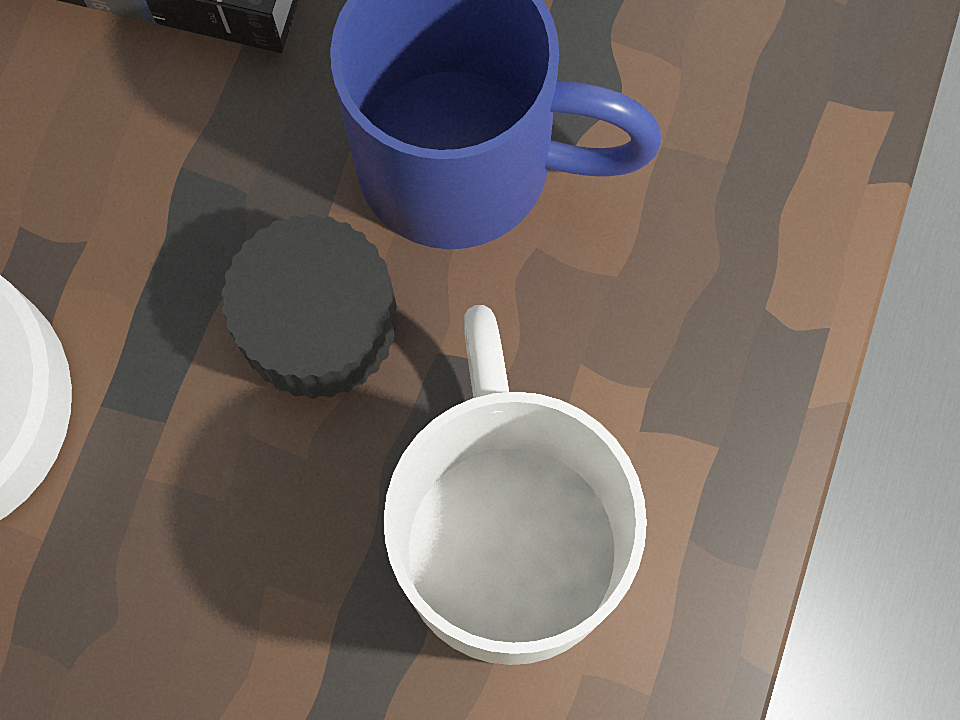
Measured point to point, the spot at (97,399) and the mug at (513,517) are 152 mm apart.
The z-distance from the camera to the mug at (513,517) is 495 mm.
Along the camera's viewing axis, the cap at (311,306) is 485 mm out.
